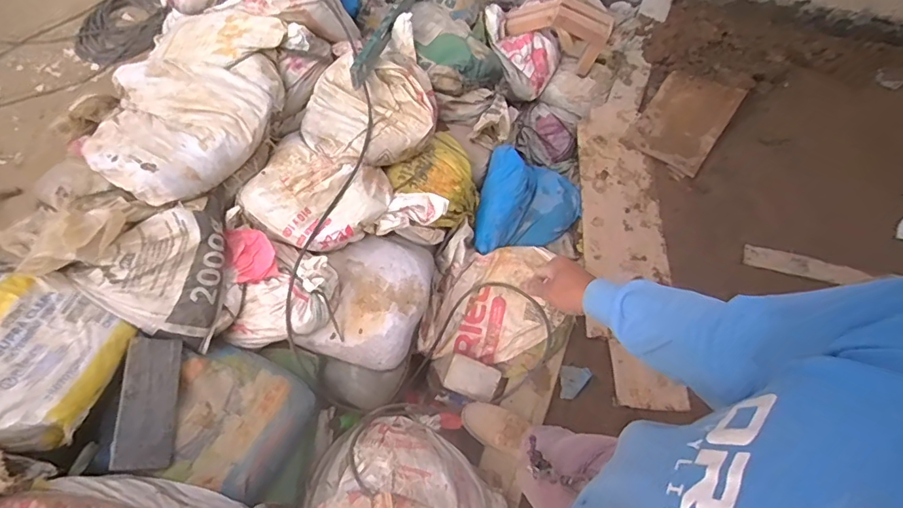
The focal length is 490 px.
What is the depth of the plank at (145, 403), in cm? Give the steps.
Endpoints: (153, 338), (140, 470)
Real span: about 28.9 cm
Apparent span = sqrt((153 - 140)^2 + (470 - 338)^2) = 133 px
Distance from the camera = focal length * real span / apparent span = 490 * 28.9 / 133 = 106.5 cm
